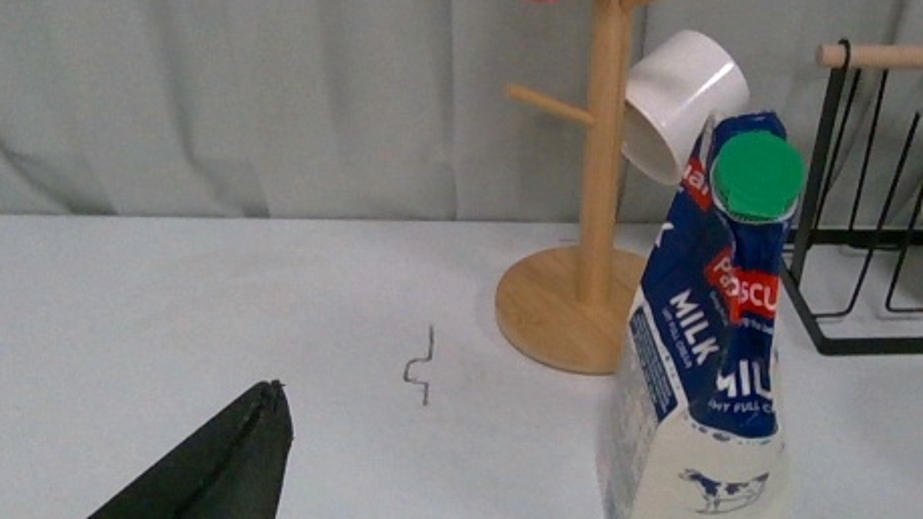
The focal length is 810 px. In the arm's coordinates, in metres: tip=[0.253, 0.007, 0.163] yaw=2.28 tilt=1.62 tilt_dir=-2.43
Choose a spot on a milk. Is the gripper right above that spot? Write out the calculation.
Milk: pixel (706, 355)
Where the gripper would land: below the image
Gap right in the image: about 0.065 m
Gap up in the image: about 0.176 m
Image right, in the arm's axes = (cos(yaw), sin(yaw)) = (cos(2.28), sin(2.28)) = (-0.651, 0.759)
Image up, in the arm's axes = (-sin(yaw), cos(yaw)) = (-0.759, -0.651)
Move = gap right * image right + gap up * image up = 0.065 * (-0.651, 0.759) + 0.176 * (-0.759, -0.651) = (-0.176, -0.065) m
New position = tip + move = (0.253, 0.007) + (-0.176, -0.065) = (0.077, -0.058) m
Distance to move = sqrt((-0.176)^2 + (-0.065)^2) = 0.188 m
Lined up (within 0.02 m)? 0.188 >= 0.02, so no
